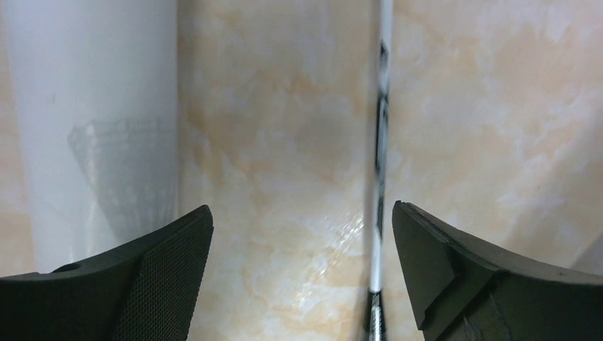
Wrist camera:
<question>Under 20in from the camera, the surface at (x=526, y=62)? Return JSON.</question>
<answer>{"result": true}</answer>
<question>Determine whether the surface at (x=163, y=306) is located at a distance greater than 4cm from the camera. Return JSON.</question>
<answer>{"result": true}</answer>
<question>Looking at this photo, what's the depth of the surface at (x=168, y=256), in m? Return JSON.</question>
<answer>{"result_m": 0.096}</answer>
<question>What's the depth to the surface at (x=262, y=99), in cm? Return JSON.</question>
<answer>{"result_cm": 18.3}</answer>
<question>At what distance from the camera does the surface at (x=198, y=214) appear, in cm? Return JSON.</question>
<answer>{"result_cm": 12.3}</answer>
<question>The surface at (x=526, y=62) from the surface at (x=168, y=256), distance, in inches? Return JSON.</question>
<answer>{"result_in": 8.9}</answer>
